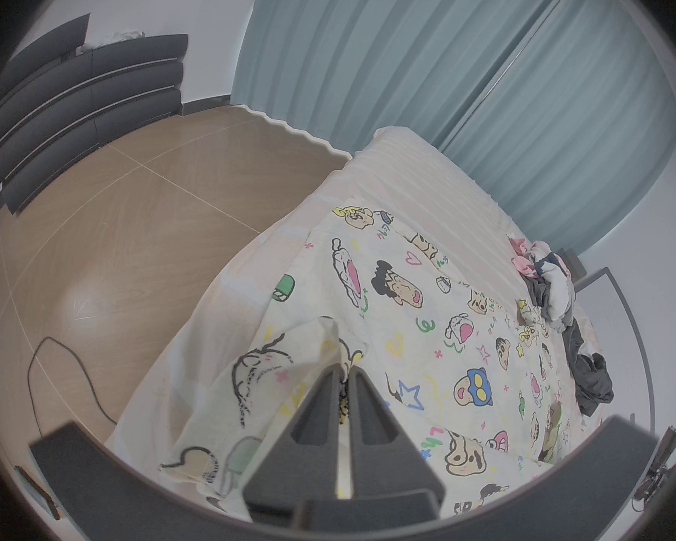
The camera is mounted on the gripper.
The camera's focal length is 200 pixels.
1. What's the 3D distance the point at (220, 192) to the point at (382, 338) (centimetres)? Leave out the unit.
83.9
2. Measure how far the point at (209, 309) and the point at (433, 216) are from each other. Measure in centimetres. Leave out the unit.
37.2
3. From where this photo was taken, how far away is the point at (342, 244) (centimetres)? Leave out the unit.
18.5
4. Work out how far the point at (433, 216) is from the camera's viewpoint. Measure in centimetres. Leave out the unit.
34.0
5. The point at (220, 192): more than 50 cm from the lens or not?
yes
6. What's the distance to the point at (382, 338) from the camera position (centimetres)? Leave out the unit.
15.0
